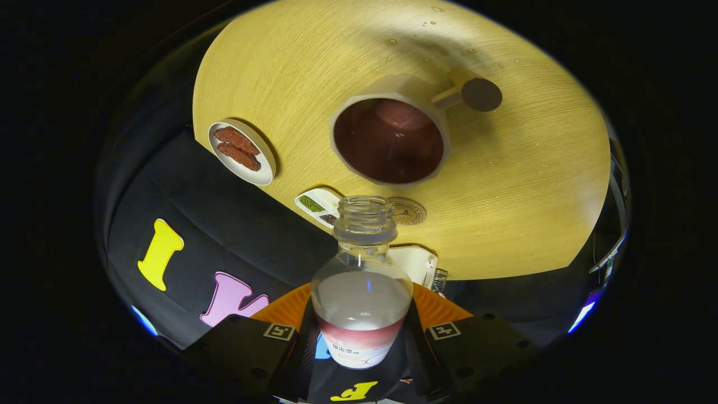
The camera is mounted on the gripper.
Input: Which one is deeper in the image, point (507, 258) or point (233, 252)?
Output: point (233, 252)
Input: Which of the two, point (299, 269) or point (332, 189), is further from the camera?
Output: point (299, 269)
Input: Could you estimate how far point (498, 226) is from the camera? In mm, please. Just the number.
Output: 295
